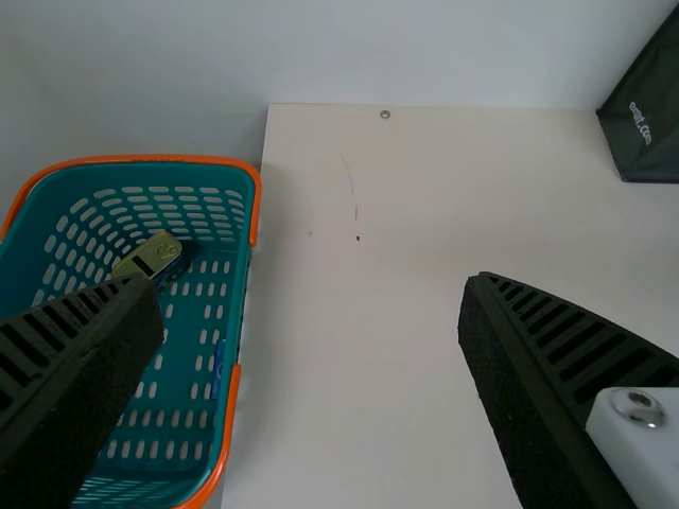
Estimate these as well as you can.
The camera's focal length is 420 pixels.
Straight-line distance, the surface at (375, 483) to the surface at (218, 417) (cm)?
16.2 centimeters

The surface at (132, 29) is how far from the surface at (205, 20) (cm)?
9.4 centimeters

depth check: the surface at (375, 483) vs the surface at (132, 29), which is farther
the surface at (132, 29)

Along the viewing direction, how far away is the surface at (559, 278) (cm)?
48.6 centimeters

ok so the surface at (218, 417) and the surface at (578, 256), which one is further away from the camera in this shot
the surface at (578, 256)

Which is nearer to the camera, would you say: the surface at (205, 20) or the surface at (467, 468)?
the surface at (467, 468)

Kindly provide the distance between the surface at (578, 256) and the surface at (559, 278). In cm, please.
4.3 centimeters

